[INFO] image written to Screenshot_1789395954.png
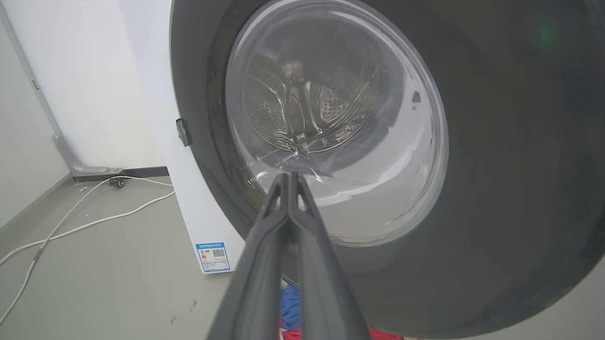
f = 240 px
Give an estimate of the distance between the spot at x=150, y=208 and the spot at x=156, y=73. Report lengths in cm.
73 cm

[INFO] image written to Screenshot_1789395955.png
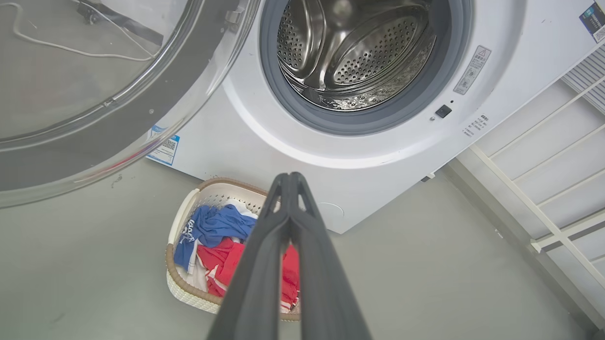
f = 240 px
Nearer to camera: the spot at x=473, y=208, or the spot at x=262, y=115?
The spot at x=262, y=115

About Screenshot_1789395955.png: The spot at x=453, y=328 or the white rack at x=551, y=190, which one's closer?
The spot at x=453, y=328

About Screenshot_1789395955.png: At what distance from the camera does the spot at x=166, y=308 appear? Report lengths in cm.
45 cm

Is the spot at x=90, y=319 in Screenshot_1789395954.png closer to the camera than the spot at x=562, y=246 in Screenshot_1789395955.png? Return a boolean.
True

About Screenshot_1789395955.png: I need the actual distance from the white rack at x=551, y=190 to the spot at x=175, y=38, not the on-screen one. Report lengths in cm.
225 cm

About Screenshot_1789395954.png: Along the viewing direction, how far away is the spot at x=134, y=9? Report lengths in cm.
33 cm

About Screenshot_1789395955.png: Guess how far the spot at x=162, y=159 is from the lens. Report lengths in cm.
58 cm

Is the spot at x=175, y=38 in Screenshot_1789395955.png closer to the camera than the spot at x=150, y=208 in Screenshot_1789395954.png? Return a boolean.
True

